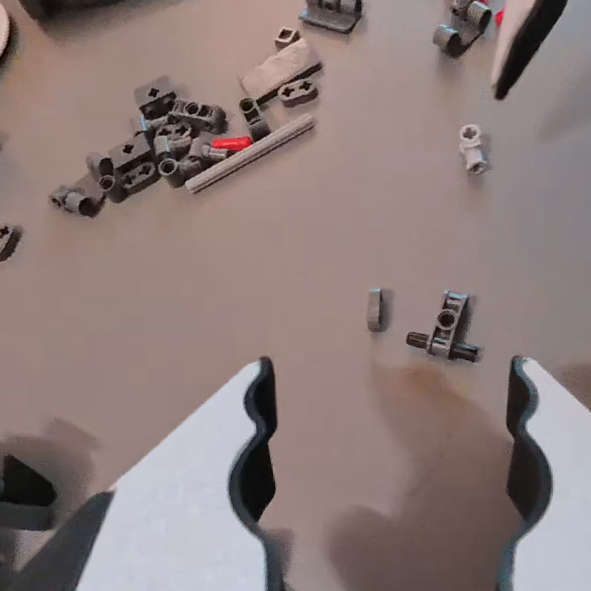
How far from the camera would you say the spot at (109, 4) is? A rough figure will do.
About 31cm

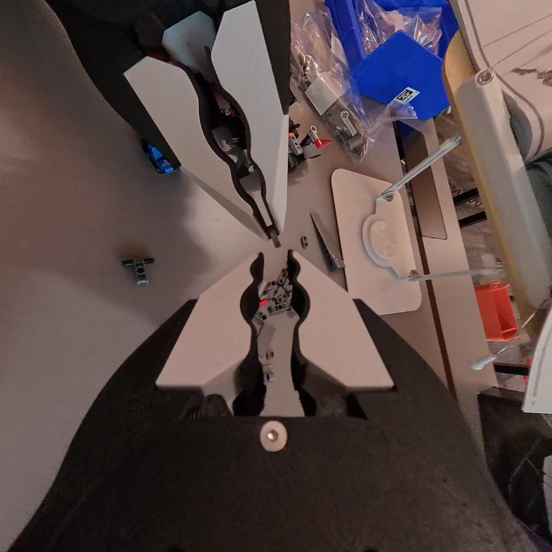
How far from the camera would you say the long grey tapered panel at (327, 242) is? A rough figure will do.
About 31cm

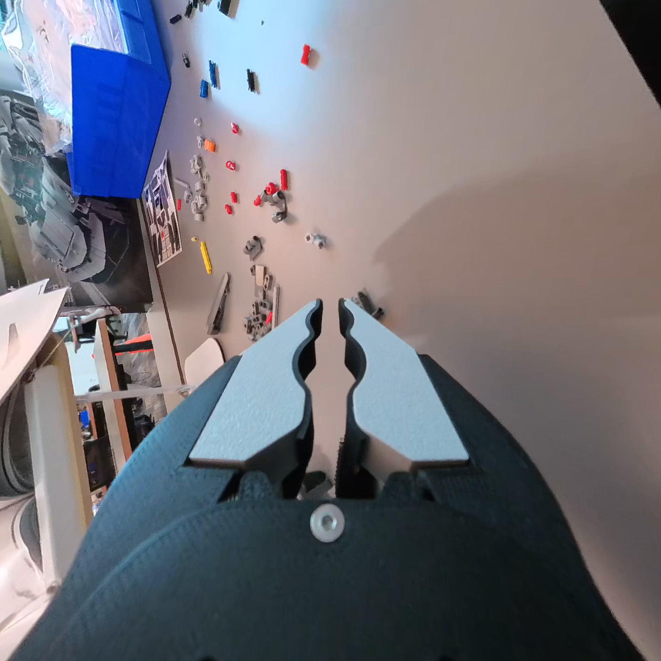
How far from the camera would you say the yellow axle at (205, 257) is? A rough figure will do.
About 36cm

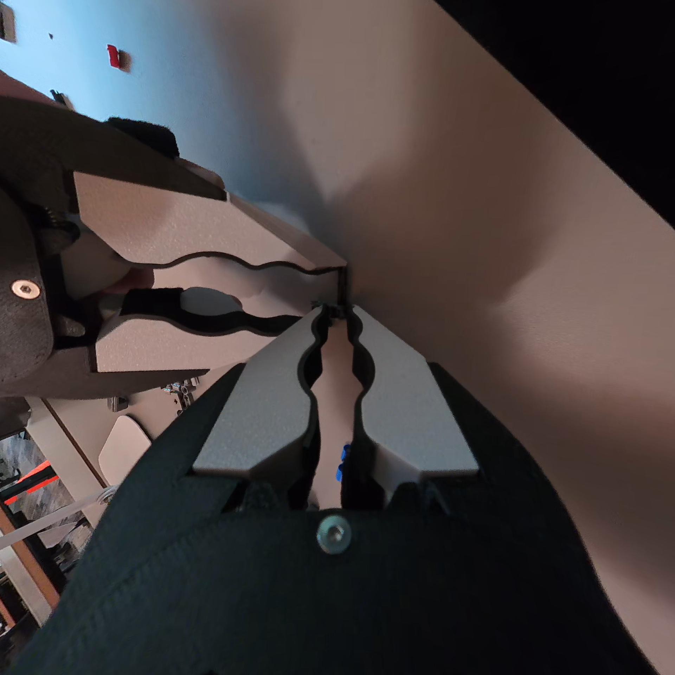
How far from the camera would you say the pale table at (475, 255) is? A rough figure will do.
About 12cm

